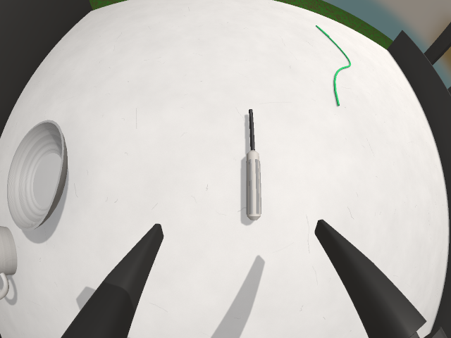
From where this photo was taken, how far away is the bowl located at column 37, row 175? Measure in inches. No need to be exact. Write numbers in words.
Six inches.

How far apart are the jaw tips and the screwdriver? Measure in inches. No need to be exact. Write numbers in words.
Two inches.

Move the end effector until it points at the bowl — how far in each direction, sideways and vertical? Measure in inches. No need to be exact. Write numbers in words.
Left: ten inches / up: one inch.

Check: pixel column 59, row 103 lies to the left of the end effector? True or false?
True.

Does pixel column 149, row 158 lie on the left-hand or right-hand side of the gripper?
Left.

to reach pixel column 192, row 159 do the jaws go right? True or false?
False.

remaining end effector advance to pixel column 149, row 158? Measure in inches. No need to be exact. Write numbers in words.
Three inches.

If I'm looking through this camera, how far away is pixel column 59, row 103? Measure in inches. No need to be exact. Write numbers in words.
Seven inches.

